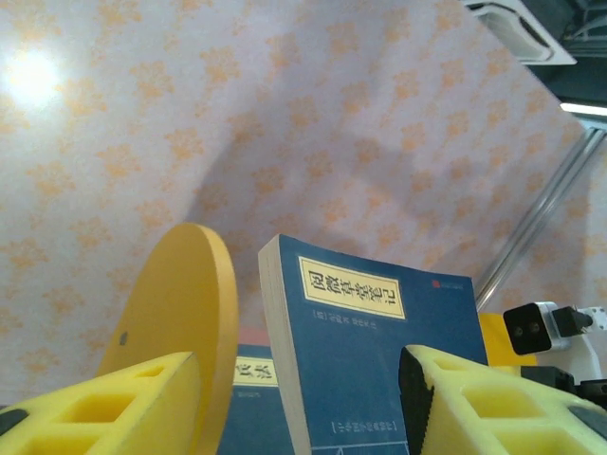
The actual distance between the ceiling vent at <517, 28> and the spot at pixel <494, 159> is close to 270.2 centimetres.
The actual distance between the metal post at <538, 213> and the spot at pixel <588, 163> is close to 14.4 centimetres.
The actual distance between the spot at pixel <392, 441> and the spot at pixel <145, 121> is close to 49.5 centimetres.
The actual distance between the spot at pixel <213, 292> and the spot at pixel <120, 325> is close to 17.7 centimetres.
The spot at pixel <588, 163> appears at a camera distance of 81.1 centimetres.
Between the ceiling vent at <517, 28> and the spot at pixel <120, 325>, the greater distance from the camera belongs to the ceiling vent at <517, 28>.
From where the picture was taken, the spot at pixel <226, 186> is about 60.0 centimetres away.
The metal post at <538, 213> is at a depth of 85.0 centimetres.
